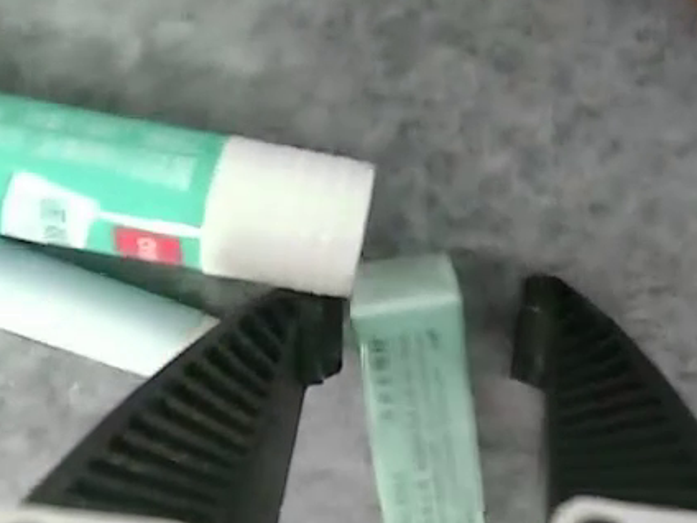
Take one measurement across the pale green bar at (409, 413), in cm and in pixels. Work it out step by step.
Physical span ≈ 1.7 cm
Endpoints: (365, 418), (474, 407)
Apparent span = sqrt((474 - 365)^2 + (418 - 407)^2) = 110 px
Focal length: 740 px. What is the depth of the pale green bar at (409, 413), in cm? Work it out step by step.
Distance from the camera = focal length * physical span / apparent span = 740 * 1.7 / 110 = 11.4 cm
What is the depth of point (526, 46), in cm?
10.9
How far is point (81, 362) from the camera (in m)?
0.125
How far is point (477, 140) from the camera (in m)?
0.113
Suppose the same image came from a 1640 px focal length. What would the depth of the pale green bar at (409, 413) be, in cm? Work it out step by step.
Distance from the camera = focal length * physical span / apparent span = 1640 * 1.7 / 110 = 25.3 cm
